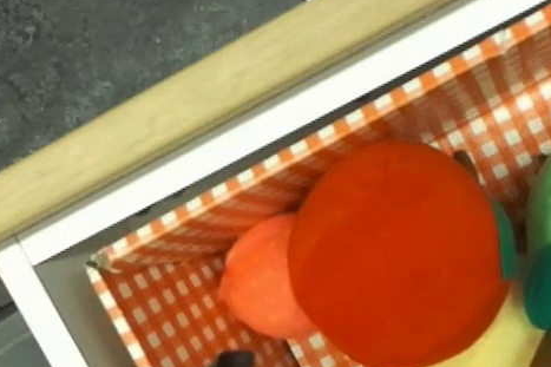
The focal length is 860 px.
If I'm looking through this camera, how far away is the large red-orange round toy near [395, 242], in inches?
11.3 inches

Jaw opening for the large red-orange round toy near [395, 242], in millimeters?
77 millimeters

